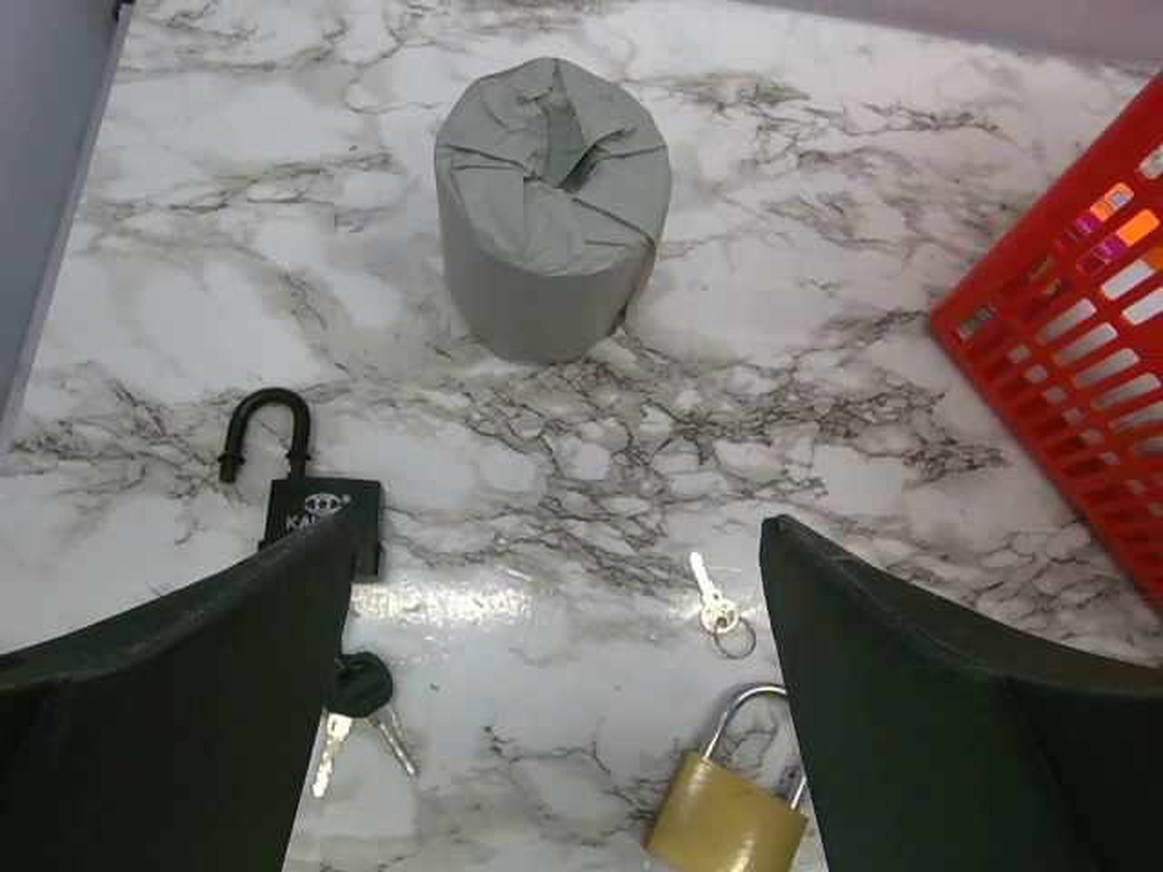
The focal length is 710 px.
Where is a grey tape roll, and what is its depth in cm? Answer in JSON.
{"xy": [551, 158], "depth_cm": 30.6}
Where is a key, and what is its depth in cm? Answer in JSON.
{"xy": [720, 613], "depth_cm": 37.7}
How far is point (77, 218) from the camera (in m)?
0.390
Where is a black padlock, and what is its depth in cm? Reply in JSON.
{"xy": [300, 500], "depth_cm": 33.9}
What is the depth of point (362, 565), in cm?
33.5
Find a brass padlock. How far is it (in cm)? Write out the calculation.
Pixel: (720, 825)
Edges: (686, 758), (795, 807)
Apparent size = sqrt((795 - 686)**2 + (807 - 758)**2) = 120 px
True size ~ 5.7 cm
Depth = focal length * true size / apparent size = 710 * 5.7 / 120 = 33.7 cm
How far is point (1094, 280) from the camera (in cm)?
32.1
